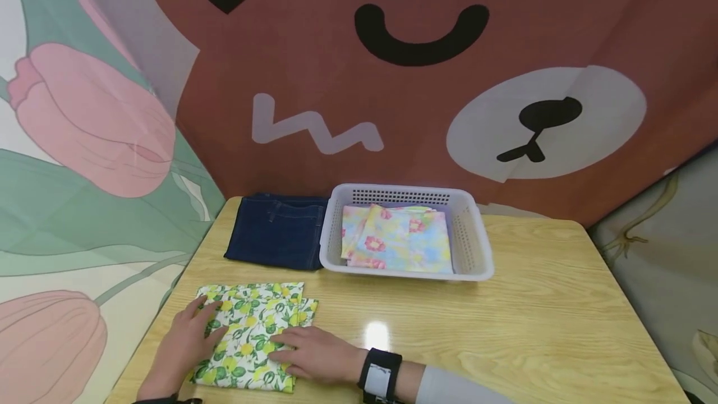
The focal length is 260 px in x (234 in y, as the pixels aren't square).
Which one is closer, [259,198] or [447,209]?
[447,209]

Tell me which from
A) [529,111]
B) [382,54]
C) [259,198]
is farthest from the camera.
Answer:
[259,198]

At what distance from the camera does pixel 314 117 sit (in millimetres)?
529

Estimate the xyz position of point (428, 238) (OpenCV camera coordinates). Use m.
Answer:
(0.166, 0.092, 0.613)

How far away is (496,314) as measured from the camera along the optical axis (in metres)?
0.56

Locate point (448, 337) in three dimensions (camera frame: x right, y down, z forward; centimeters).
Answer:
(18.1, 29.6, 52.1)

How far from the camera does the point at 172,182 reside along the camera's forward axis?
56.6 cm

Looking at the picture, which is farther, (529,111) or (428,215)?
(428,215)

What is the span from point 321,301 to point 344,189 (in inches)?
11.65

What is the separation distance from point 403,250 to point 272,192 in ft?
1.39

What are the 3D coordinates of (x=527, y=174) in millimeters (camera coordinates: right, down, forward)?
(382, -68, 593)

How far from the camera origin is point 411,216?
2.163 ft

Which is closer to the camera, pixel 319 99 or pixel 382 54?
pixel 382 54

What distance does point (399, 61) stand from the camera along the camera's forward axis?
1.366 ft

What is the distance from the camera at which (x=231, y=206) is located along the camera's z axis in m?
0.75

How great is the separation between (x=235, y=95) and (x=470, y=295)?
26.37 inches

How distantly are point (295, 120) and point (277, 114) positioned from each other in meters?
0.04

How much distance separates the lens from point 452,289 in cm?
59.7

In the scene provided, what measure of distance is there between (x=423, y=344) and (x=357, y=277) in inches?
7.81

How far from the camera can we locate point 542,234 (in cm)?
69.2

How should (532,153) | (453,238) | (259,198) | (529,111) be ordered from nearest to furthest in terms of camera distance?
(529,111), (532,153), (453,238), (259,198)

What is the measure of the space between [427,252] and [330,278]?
0.763 feet

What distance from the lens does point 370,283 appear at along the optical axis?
0.61m
